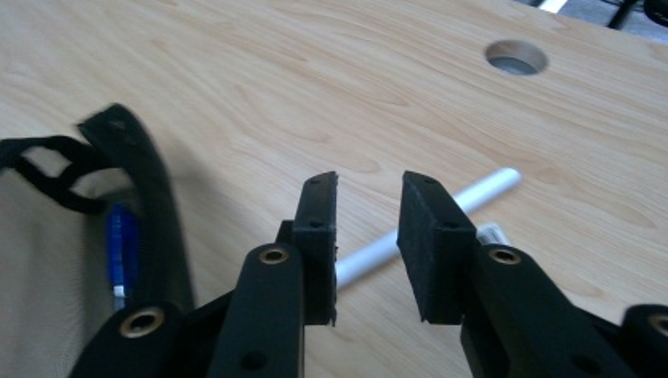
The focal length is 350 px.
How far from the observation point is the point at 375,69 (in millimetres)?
285

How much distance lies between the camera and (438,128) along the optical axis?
24.4 cm

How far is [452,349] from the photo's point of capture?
163 mm

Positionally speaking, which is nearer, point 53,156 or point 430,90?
point 53,156

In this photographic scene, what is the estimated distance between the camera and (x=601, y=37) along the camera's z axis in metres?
0.297

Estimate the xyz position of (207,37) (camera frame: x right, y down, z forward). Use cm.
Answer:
(-11.8, -14.2, 32.4)

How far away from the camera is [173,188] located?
224 millimetres

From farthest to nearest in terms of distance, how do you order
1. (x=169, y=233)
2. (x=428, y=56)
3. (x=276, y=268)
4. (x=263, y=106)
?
(x=428, y=56)
(x=263, y=106)
(x=169, y=233)
(x=276, y=268)

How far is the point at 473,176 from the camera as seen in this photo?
219mm

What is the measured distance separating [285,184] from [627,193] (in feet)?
0.678

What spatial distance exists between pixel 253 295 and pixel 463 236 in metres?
0.043

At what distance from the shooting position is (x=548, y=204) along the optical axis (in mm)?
205

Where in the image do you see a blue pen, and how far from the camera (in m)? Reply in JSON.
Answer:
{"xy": [120, 242], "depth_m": 0.192}

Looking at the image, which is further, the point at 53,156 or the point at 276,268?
the point at 53,156

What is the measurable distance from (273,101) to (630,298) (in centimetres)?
24.8

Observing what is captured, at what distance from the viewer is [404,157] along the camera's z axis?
23.0 cm

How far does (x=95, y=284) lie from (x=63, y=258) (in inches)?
1.16

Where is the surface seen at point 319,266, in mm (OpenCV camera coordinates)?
(-3, 17, 77)

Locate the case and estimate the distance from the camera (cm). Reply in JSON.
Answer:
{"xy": [82, 236], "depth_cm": 20.7}
